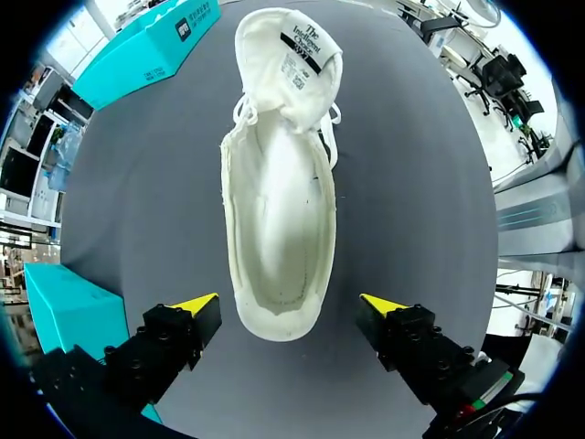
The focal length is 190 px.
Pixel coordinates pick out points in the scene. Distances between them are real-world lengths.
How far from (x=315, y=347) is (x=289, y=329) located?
0.466 ft

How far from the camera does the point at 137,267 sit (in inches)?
7.93

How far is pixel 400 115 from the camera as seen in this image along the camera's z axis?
0.23 metres

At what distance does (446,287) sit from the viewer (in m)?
0.20

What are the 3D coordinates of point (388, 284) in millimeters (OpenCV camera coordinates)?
(118, 73, 202)

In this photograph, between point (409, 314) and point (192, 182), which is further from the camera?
point (192, 182)

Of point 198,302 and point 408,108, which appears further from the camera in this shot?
point 408,108

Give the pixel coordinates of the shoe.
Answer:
[279,183]

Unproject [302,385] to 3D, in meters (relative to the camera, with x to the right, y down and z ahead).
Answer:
(0.015, 0.209, 0.185)

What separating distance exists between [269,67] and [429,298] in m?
0.31

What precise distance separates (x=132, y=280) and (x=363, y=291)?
1.020 ft

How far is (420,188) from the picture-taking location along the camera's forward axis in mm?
217

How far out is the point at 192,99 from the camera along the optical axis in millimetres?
235

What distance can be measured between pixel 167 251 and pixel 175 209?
0.05 metres

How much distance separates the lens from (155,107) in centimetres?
23.5

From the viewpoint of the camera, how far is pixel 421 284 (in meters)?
0.20

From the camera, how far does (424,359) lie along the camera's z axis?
0.04 m
